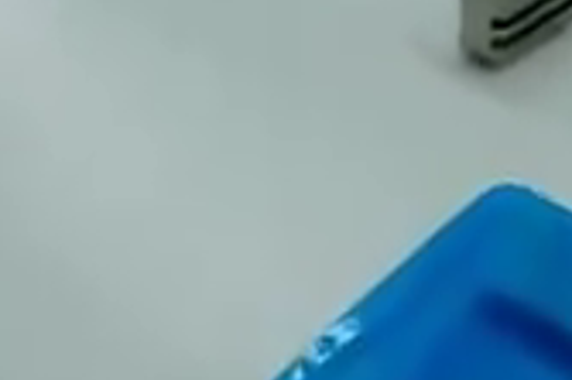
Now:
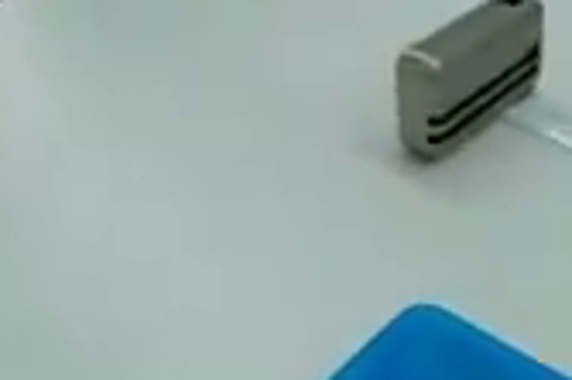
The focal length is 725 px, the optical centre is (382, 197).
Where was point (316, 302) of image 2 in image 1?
[378, 200]
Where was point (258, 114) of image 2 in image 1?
[309, 22]
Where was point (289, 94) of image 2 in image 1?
[341, 3]
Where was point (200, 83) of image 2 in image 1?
out of view
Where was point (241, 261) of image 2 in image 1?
[296, 159]
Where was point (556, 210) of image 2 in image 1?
out of view
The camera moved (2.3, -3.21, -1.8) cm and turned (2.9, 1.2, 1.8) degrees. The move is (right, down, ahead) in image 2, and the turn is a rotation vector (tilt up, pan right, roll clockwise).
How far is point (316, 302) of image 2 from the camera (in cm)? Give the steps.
Match in image 1: (378, 200)
Lens distortion: small
Without the rotation = (378, 200) rotated by (-2.9, -1.2, -1.8) degrees = (363, 237)
Disparity in y = 237 − 302 = -65 px
Pixels from centre = 237 − 197 = 40 px
Depth = (focal length × move down − pixels from centre × move ahead) ÷ disparity = (725 × (-3.21) − 40 × (-1.8)) ÷ (-65) = (-2327.25 − (-72)) ÷ (-65) = -2255.25 ÷ (-65) = 34.7 cm
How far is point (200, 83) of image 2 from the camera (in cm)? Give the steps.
Match in image 1: out of view, so can't triangulate
Estimated depth ≈ 49.9 cm
